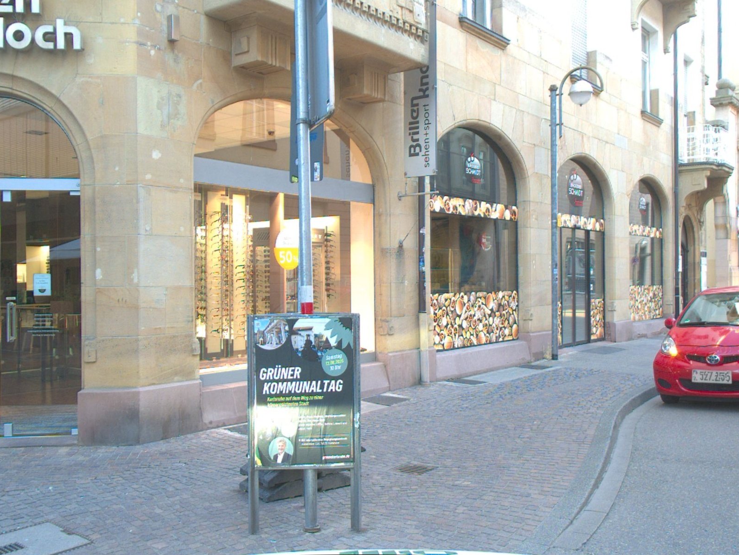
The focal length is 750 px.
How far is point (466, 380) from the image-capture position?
1064cm

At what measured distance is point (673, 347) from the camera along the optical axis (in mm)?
9613

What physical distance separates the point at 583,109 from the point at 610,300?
4040mm

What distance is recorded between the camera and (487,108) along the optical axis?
11755 mm

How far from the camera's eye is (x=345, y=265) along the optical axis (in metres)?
10.4

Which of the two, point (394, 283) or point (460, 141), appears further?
point (460, 141)

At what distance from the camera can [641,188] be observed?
1910 cm

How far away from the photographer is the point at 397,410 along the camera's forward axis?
8.35 meters

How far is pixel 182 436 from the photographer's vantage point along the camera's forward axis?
23.0ft

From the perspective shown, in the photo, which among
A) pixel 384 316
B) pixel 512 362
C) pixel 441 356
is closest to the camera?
pixel 384 316

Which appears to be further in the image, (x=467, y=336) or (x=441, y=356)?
(x=467, y=336)

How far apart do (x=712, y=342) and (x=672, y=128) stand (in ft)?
39.3

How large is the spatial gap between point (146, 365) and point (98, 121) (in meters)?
2.12

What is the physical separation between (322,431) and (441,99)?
700cm

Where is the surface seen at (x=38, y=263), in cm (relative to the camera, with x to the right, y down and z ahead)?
(-857, -34, 1917)

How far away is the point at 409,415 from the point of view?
804cm

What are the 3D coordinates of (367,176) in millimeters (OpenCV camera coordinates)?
(-20, -1294, 10016)

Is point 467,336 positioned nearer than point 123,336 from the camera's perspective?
No

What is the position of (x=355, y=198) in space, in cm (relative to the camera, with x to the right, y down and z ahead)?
(-18, -96, 949)

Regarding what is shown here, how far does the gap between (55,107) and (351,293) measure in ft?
15.9

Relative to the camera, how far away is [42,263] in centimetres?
1924

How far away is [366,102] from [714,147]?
1593 centimetres

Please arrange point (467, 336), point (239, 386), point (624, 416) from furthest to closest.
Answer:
point (467, 336), point (624, 416), point (239, 386)
